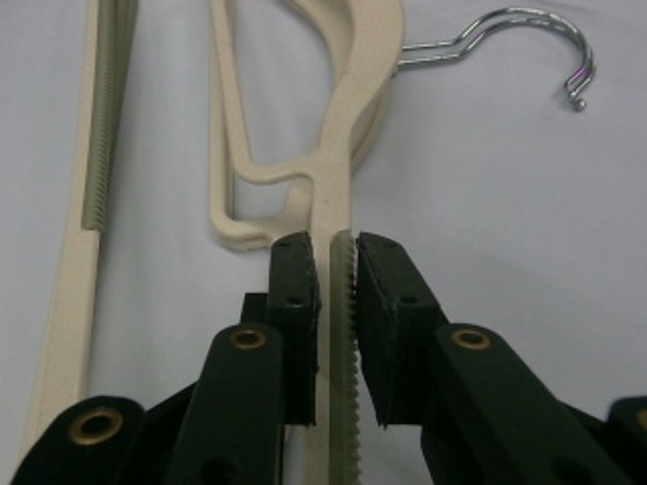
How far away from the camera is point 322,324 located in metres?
0.089

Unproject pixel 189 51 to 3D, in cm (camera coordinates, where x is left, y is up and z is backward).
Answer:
(6.4, 9.1, -20.5)

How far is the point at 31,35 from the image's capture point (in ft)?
0.724

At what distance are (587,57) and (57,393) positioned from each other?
0.225m

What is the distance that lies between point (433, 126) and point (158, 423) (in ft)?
0.490

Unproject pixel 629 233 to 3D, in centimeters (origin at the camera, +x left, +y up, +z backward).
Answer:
(-9.9, 0.3, -14.8)

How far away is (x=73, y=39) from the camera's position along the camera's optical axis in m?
0.216

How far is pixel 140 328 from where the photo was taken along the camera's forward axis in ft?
0.476

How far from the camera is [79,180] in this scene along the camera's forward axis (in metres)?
0.164

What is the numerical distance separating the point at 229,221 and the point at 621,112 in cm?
15.1

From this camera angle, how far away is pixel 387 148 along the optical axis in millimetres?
170

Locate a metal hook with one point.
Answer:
[520, 15]

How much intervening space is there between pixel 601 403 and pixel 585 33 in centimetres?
14.9

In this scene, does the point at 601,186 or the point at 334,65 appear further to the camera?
the point at 334,65

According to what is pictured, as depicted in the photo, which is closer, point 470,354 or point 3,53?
point 470,354

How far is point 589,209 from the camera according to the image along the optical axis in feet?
0.502

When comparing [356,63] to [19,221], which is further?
[19,221]

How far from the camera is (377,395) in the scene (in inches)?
3.10
